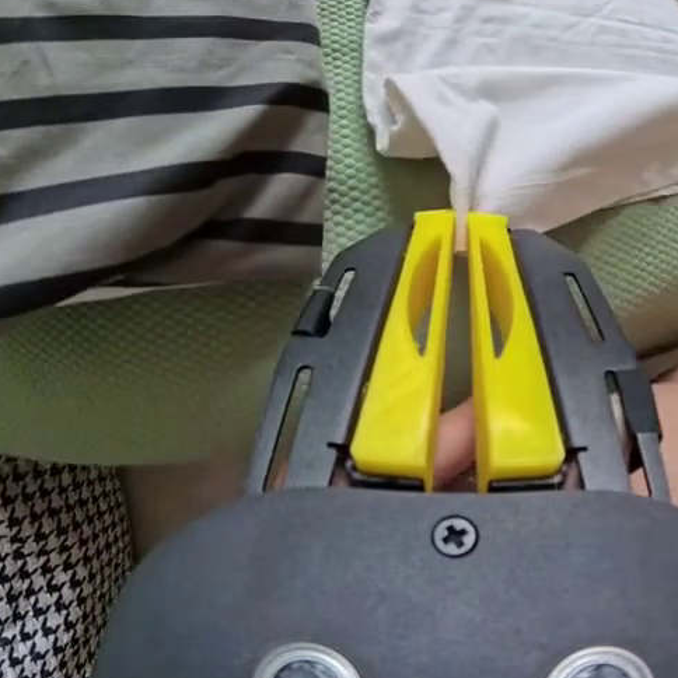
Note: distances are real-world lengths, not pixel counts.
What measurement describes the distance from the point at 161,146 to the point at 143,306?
0.109 meters

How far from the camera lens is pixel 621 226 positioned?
20.7 cm

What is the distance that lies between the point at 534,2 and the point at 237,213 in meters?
0.302

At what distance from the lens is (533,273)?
88 mm

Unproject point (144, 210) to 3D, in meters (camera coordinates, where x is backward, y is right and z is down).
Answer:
(-0.146, -0.080, -0.045)

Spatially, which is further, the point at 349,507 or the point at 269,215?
the point at 269,215

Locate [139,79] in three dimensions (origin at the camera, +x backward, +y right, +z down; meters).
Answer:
(-0.137, -0.094, -0.099)

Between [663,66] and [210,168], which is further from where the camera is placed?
[663,66]

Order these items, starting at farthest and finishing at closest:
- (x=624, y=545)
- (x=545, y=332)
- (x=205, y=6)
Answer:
(x=205, y=6) > (x=545, y=332) > (x=624, y=545)

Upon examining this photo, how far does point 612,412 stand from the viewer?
0.063 meters

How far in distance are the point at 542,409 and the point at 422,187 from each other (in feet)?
0.611

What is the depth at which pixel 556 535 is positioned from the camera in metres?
0.049

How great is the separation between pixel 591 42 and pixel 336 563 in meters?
0.374

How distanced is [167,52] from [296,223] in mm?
102

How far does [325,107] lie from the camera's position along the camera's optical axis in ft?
0.609

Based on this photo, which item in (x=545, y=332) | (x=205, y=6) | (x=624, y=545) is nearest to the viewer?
(x=624, y=545)

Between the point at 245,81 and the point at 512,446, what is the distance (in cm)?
17.8

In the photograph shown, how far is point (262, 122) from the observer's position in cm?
16.5

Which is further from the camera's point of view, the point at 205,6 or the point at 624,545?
the point at 205,6

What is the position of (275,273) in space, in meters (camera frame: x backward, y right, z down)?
(-0.202, -0.033, -0.032)

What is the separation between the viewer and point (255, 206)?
0.603 ft

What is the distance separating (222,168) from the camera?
0.532 feet

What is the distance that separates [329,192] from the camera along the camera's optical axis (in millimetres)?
230
